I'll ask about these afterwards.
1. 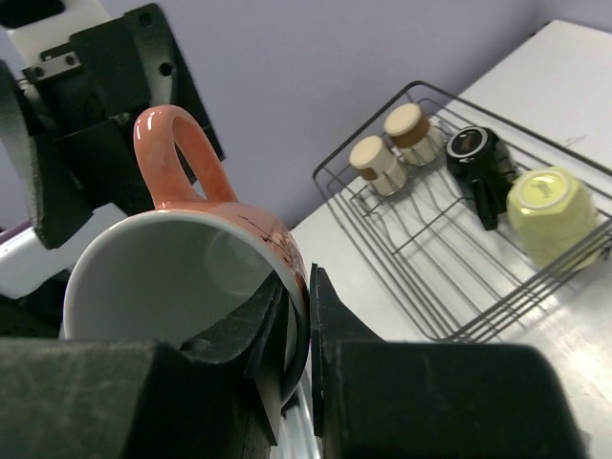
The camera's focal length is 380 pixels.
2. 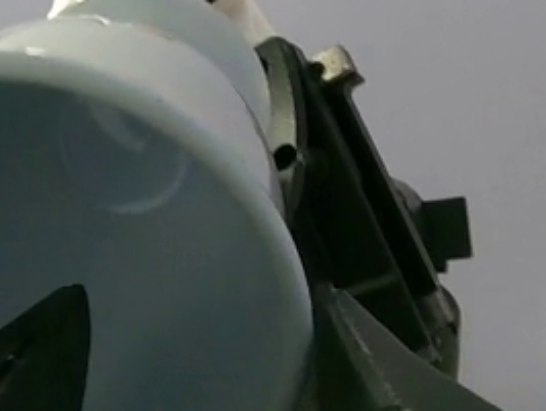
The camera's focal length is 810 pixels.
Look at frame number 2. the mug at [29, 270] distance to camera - 16.5 cm.
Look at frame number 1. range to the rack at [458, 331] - 38.0 cm.
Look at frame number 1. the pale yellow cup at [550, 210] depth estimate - 36.2 cm.
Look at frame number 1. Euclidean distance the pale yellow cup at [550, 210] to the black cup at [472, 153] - 12.5 cm.
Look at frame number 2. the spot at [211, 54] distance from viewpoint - 16.9 cm.
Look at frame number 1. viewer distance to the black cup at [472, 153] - 45.6 cm.
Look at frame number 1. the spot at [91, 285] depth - 12.9 cm.
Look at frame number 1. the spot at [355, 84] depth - 70.0 cm.
